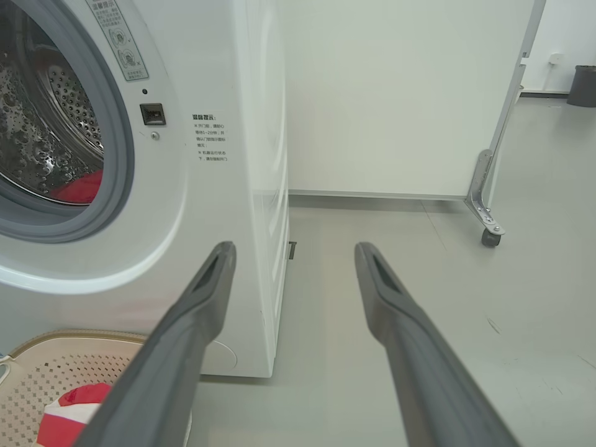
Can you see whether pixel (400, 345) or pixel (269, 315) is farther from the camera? pixel (269, 315)
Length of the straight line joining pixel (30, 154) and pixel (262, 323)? 546 mm
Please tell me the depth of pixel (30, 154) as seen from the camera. 548 mm
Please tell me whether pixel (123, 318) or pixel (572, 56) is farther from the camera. pixel (572, 56)
